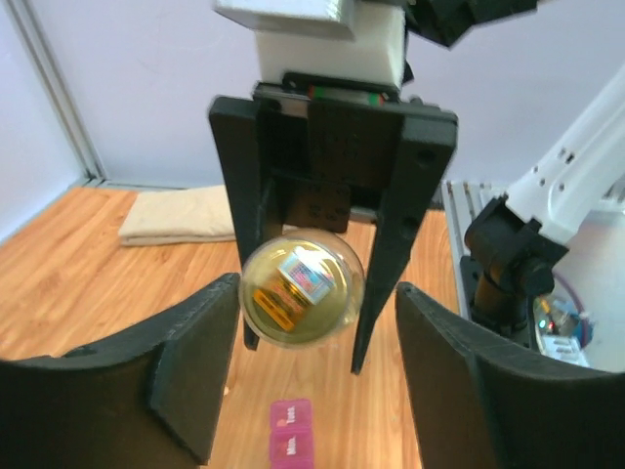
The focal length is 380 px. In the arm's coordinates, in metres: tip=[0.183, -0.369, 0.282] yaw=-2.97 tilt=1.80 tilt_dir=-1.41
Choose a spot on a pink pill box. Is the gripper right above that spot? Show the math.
Pink pill box: pixel (289, 415)
Where the gripper would land: (316, 285)
Offset right in the picture ≈ -0.042 m
Offset up in the picture ≈ 0.076 m, ignoring height (the point only appears below the landing spot because of the viewpoint)
Picture right, in the arm's axes = (cos(yaw), sin(yaw)) = (cos(-2.97), sin(-2.97)) = (-0.985, -0.171)
Picture up, in the arm's axes = (-sin(yaw), cos(yaw)) = (0.171, -0.985)
Move = offset right × picture right + offset up × picture up = -0.042 × (-0.985, -0.171) + 0.076 × (0.171, -0.985) = (0.054, -0.068) m
Target = tip + move = (0.183, -0.369) + (0.054, -0.068) = (0.237, -0.437) m
Length of the move = √(0.054² + (-0.068)²) = 0.087 m
Lined up (within 0.02 m)? 0.087 ≥ 0.02, so no
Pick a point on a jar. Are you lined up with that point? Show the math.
Jar: pixel (303, 280)
Where the gripper would land: (316, 285)
Offset right in the picture ≈ -0.004 m
Offset up in the picture ≈ -0.010 m
Picture right, in the arm's axes = (cos(yaw), sin(yaw)) = (cos(-2.97), sin(-2.97)) = (-0.985, -0.171)
Picture up, in the arm's axes = (-sin(yaw), cos(yaw)) = (0.171, -0.985)
Move = offset right × picture right + offset up × picture up = -0.004 × (-0.985, -0.171) + (-0.010) × (0.171, -0.985) = (0.002, 0.011) m
Target = tip + move = (0.183, -0.369) + (0.002, 0.011) = (0.185, -0.358) m
Length of the move = √(0.002² + 0.011²) = 0.011 m
Lined up (within 0.02 m)? 0.011 < 0.02, so yes
